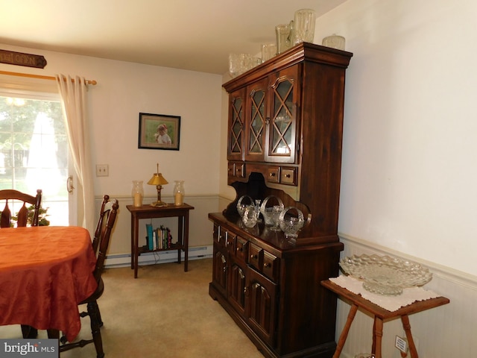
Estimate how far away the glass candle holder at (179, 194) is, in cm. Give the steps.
Opposite edges: (178, 180), (179, 205)
True size ~ 30.6 cm
Apparent size = sqrt((179 - 178)**2 + (205 - 180)**2) = 25 px
Focal length ~ 310 px
Depth = focal length * true size / apparent size = 310 * 30.6 / 25 = 379.4 cm
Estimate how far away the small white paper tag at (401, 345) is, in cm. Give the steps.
Opposite edges: (396, 335), (406, 352)
True size ~ 10.6 cm
Apparent size = sqrt((406 - 396)**2 + (352 - 335)**2) = 20 px
Depth = focal length * true size / apparent size = 310 * 10.6 / 20 = 164.3 cm
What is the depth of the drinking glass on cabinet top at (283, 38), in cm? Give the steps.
Opposite edges: (280, 24), (282, 52)
True size ~ 19.1 cm
Apparent size = sqrt((282 - 280)**2 + (52 - 24)**2) = 28 px
Depth = focal length * true size / apparent size = 310 * 19.1 / 28 = 211.5 cm
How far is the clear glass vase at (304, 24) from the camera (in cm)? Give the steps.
Opposite edges: (304, 8), (304, 41)
True size ~ 20.8 cm
Apparent size = 41 - 8 = 33 px
Depth = focal length * true size / apparent size = 310 * 20.8 / 33 = 195.4 cm
